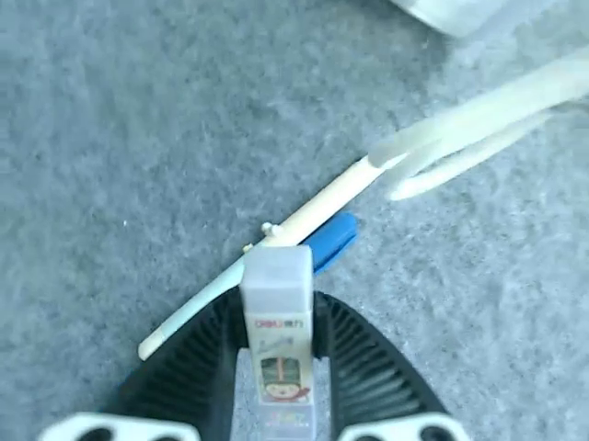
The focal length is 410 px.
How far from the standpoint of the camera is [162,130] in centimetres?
18.9

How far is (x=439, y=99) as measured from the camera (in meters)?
0.21

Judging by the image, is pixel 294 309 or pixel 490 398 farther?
pixel 490 398

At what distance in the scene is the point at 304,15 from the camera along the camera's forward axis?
0.20 meters

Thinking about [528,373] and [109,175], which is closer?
[109,175]

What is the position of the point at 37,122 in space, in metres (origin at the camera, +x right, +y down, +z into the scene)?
(-0.117, -0.043, 0.182)

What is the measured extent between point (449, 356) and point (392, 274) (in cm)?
4.9

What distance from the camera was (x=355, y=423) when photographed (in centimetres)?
7.9

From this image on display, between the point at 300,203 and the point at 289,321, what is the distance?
0.294 feet

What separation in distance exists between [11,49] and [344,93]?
15.0cm

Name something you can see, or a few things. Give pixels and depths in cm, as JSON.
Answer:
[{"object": "white rectangular labelled block", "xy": [275, 276], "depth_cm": 11.1}]

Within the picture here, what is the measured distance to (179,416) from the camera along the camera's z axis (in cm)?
7.9

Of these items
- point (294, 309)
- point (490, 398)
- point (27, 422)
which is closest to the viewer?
point (294, 309)

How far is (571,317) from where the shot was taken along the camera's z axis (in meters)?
0.21

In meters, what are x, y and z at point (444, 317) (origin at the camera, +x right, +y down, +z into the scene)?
(0.068, 0.047, 0.202)

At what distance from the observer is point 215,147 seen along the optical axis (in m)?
0.19

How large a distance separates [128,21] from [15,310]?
0.449 ft

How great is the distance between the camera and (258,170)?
0.19 meters
